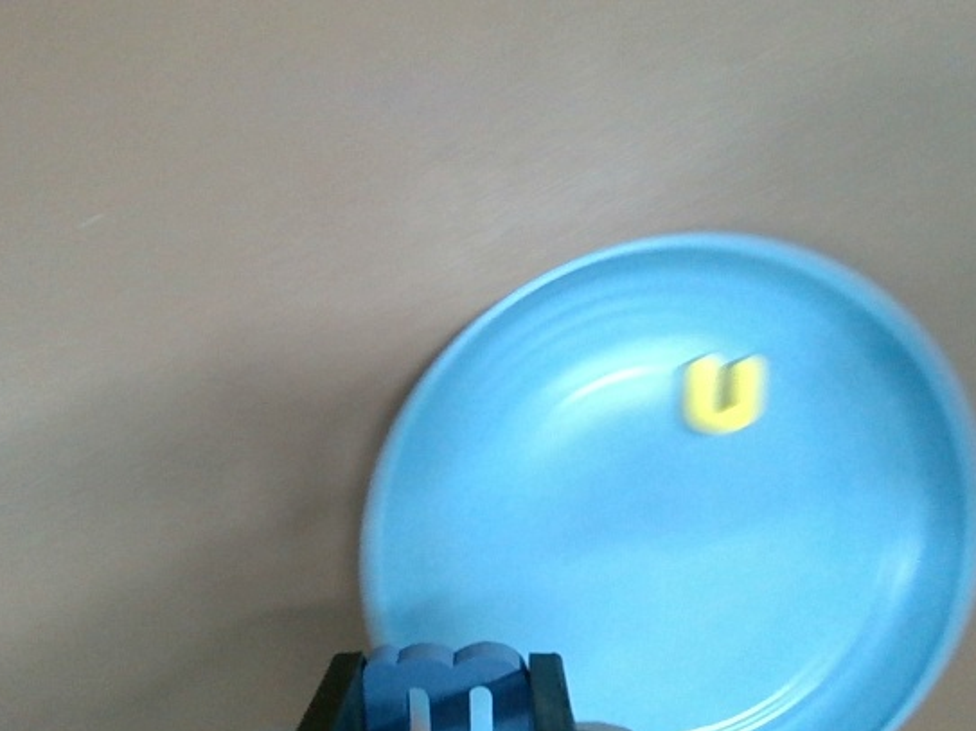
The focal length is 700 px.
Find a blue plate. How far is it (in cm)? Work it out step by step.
Pixel: (687, 471)
Edge pixels: (429, 373), (967, 612)
Size in pixels = sqrt((967 - 429)**2 + (612 - 373)**2) = 589 px
Actual size ~ 19.1 cm
Distance from the camera = focal length * actual size / size in pixels = 700 * 19.1 / 589 = 22.7 cm
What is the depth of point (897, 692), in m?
0.232
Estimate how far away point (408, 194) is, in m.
0.216
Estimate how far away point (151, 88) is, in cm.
20.6
